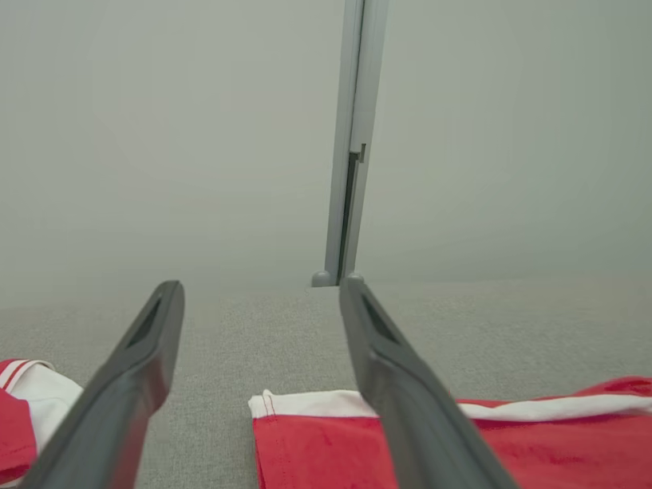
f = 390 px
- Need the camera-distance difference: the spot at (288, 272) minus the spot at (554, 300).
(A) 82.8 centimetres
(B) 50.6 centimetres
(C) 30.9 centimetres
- C
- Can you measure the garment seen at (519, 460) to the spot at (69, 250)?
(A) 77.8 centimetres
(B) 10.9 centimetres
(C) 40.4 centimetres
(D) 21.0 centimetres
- A
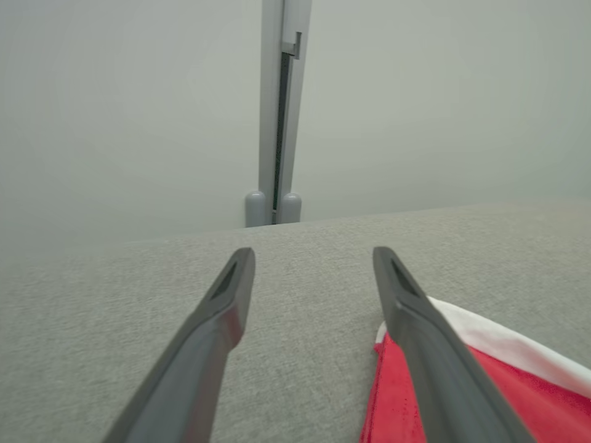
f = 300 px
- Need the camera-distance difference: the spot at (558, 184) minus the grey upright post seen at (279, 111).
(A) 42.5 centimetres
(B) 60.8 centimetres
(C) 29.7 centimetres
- C
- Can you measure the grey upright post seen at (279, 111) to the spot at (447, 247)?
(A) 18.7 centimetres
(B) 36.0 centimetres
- B
